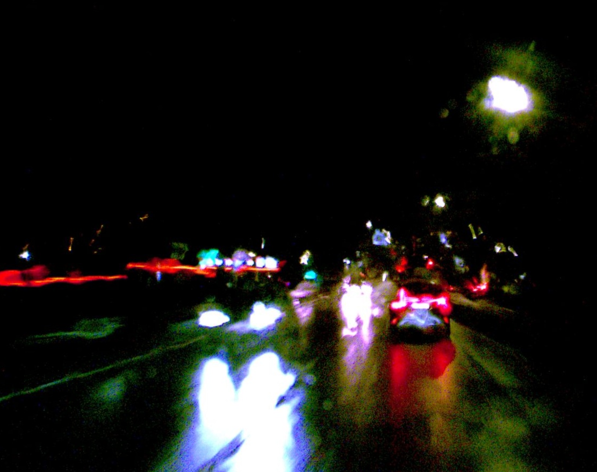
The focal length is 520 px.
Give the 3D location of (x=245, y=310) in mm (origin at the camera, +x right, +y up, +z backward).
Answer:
(-1280, -1853, -13569)

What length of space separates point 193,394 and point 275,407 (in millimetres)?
1427

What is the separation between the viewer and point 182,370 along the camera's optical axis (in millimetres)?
9677

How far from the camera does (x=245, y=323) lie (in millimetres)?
13529

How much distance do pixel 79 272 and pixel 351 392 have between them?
59.3 feet

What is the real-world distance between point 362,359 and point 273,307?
435 cm

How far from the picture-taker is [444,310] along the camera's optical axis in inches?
515

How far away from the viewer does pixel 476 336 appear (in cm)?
1344

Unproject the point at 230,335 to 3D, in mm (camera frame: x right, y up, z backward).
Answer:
(-1646, -2447, -13465)

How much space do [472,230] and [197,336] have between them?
16.1m

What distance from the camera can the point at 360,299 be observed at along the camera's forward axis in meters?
47.3

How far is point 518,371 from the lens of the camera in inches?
325

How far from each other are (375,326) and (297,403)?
683 cm

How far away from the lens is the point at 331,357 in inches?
412

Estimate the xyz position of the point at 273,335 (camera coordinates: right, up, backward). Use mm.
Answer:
(-605, -2539, -13749)

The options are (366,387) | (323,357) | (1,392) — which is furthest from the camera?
(323,357)

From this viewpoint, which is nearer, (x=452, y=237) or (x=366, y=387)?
(x=366, y=387)

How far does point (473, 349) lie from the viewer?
11118mm

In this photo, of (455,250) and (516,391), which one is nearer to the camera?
(516,391)

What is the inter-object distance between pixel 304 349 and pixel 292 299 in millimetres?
2895

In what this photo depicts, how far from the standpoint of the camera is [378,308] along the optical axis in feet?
44.1

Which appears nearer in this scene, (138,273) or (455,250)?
(138,273)

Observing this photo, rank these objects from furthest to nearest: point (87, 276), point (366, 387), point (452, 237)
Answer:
1. point (452, 237)
2. point (87, 276)
3. point (366, 387)
